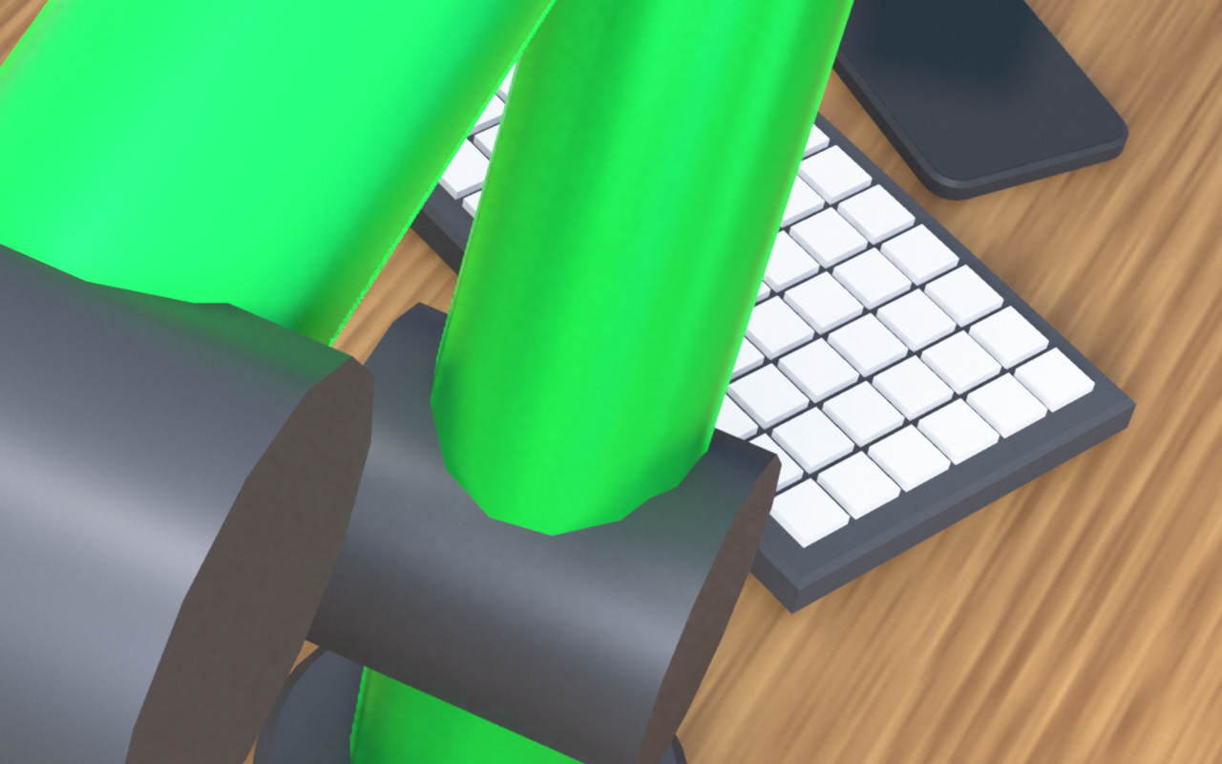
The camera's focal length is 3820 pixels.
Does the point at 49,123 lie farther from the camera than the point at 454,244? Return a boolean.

False

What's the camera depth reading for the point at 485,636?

~829 millimeters.

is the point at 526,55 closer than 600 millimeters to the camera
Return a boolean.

False

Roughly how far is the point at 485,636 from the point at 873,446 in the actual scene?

~240 millimeters.

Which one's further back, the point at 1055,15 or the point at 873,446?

The point at 1055,15.

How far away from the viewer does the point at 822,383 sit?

~1058 millimeters.

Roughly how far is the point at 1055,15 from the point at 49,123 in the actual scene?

~715 millimeters.

